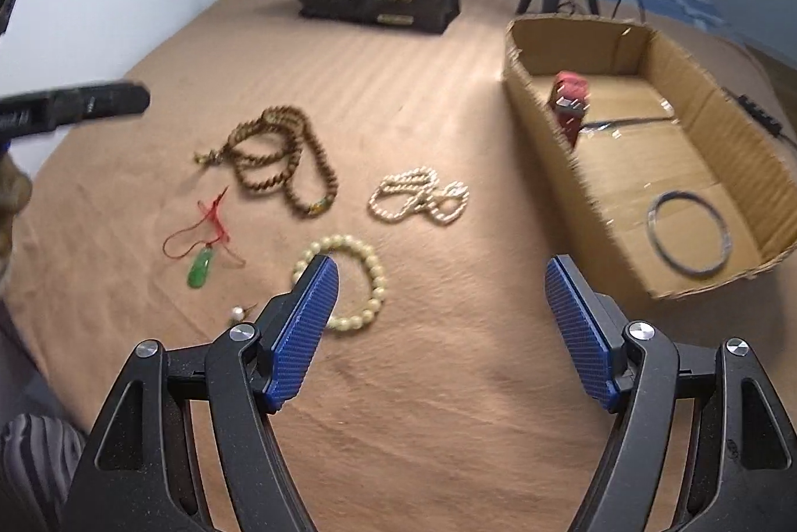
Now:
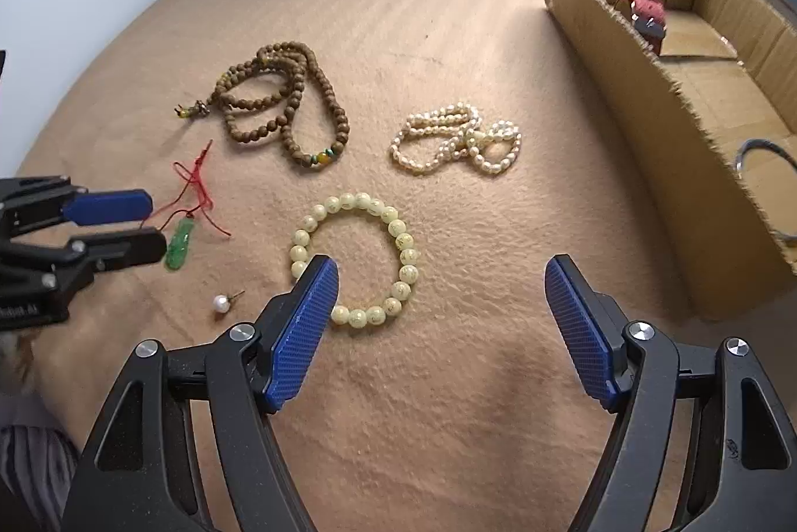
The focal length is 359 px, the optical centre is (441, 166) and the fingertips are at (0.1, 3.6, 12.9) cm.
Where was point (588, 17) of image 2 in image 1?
[524, 99]
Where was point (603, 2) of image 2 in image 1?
[532, 91]
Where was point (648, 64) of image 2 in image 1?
[556, 145]
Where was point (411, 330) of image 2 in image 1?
[381, 334]
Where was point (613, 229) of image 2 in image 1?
[532, 265]
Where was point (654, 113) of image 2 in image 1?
[563, 180]
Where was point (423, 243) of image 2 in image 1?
[391, 272]
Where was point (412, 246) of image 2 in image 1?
[383, 274]
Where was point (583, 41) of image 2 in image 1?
[524, 115]
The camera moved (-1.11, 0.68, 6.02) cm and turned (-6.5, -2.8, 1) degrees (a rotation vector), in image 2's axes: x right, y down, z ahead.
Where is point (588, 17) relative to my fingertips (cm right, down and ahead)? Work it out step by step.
Same point in image 1: (524, 99)
Lens distortion: too large to triangulate
Estimated depth ≈ 17.3 cm
Right of the camera ≈ 8.1 cm
Down from the camera ≈ -8.2 cm
From the fingertips = (right, down, depth) - fingertips = (8.1, -8.2, 17.3) - (0.1, 3.6, 12.9) = (8.0, -11.8, 4.4) cm
Between the fingers? no
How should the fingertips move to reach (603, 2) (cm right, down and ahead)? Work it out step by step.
Same point in image 1: (532, 91)
Lens distortion: too large to triangulate
Estimated depth ≈ 14.9 cm
Right of the camera ≈ 7.9 cm
Down from the camera ≈ -8.0 cm
From the fingertips = (right, down, depth) - fingertips = (7.9, -8.0, 14.9) - (0.1, 3.6, 12.9) = (7.8, -11.6, 2.0) cm
Between the fingers? no
